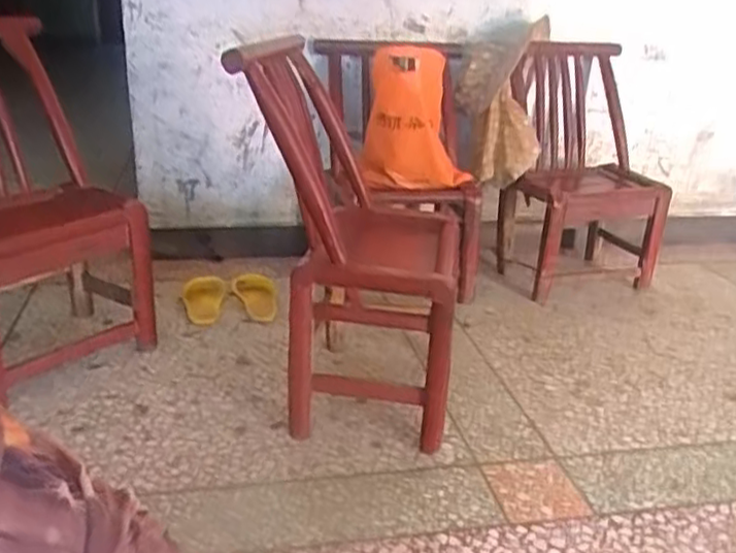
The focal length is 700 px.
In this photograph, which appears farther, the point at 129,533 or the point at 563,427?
the point at 563,427

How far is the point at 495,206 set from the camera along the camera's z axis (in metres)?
2.14

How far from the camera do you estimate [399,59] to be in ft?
5.54

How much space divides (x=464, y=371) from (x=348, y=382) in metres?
0.38

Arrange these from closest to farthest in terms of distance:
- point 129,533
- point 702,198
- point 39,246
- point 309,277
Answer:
point 129,533, point 309,277, point 39,246, point 702,198

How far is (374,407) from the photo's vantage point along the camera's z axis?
52.58 inches

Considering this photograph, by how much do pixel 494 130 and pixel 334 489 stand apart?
3.457ft

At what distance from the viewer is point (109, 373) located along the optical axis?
142.7 cm

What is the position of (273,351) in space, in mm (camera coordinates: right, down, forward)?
(-207, 164, 1541)

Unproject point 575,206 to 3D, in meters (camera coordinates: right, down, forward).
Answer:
(0.541, -0.181, 1.830)

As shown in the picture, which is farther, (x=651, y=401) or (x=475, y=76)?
(x=475, y=76)

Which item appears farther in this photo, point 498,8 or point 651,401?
point 498,8

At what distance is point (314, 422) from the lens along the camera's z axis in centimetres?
126.7

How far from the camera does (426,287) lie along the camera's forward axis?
110.9cm

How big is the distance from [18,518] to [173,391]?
1.14 metres

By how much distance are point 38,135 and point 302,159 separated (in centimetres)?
69.0

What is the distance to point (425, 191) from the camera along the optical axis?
1740 mm

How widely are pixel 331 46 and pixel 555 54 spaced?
0.60 meters

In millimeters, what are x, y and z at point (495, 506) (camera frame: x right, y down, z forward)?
(203, 367, 1124)

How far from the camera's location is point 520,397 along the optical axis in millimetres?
1421

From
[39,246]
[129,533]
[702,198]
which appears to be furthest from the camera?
[702,198]

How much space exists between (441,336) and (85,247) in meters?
0.76

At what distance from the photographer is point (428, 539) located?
1.05 metres
